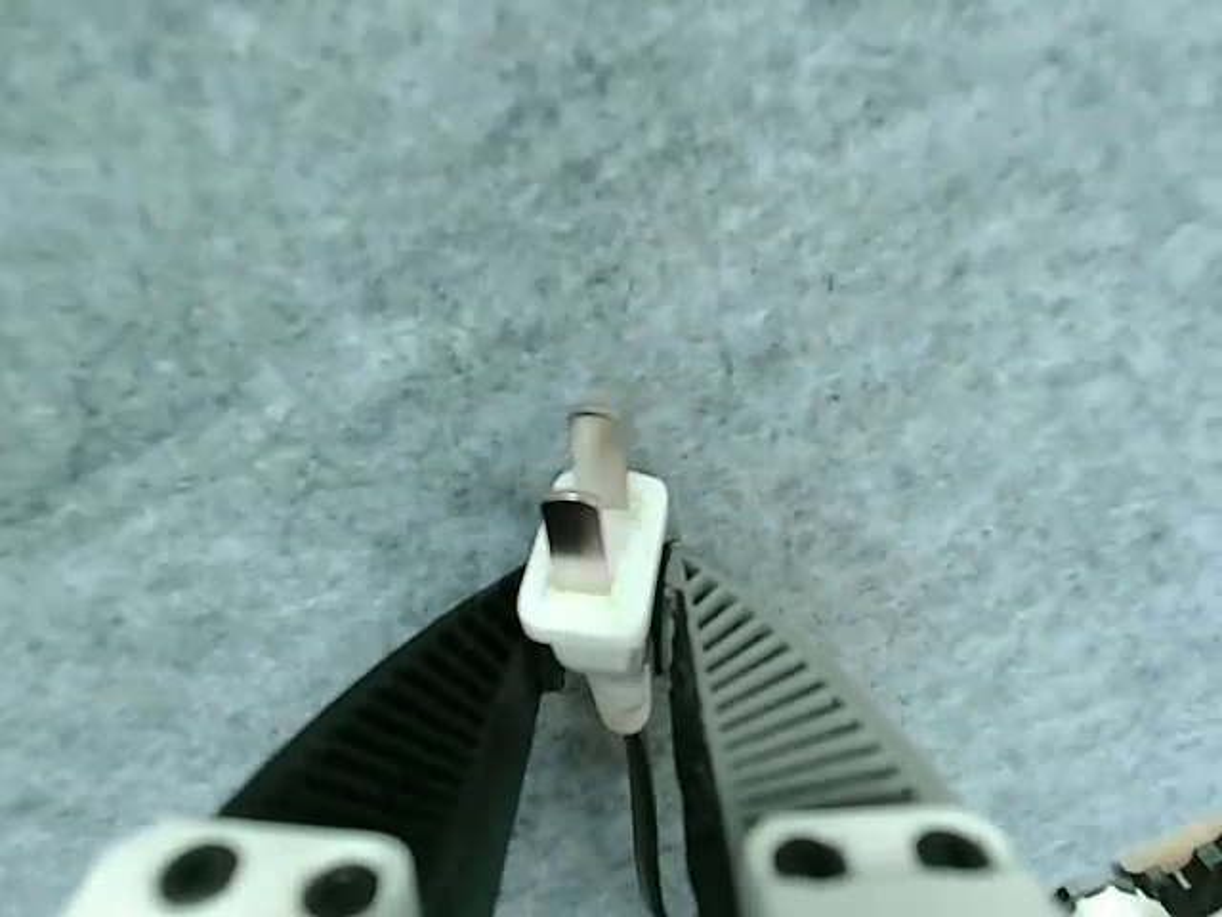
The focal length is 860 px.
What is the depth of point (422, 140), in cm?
7.7
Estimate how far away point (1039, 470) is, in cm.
12.3
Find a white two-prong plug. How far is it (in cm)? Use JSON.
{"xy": [596, 554], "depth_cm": 10.1}
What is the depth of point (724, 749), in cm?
8.8
